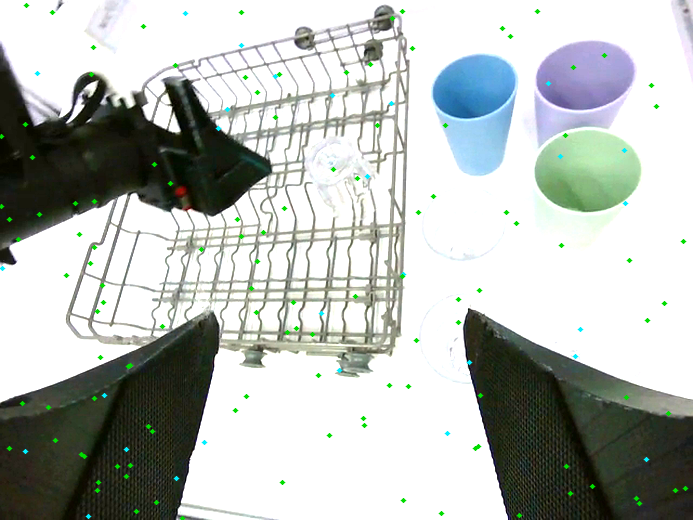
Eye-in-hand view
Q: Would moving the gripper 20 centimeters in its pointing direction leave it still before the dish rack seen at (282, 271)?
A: Yes.
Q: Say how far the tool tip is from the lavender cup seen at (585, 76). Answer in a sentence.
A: The separation between the fingertips and the lavender cup seen at (585, 76) measures 42.3 centimeters.
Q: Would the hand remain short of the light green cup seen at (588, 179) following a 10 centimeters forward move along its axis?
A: Yes.
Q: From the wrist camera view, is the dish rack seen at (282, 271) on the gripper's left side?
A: Yes.
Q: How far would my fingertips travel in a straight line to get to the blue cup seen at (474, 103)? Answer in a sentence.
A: The Euclidean distance from the gripper fingertips to the blue cup seen at (474, 103) is 42.7 centimeters.
